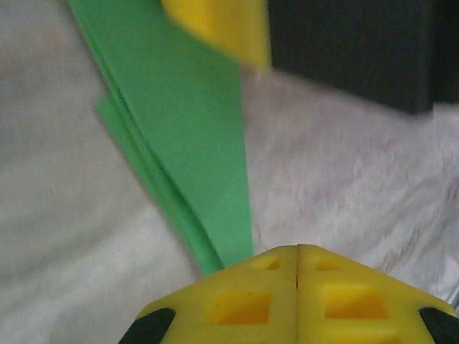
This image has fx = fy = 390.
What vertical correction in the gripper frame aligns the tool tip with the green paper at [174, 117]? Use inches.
1.0 inches up
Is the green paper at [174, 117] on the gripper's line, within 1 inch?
No
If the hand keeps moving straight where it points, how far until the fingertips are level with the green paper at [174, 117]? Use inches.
1.2 inches
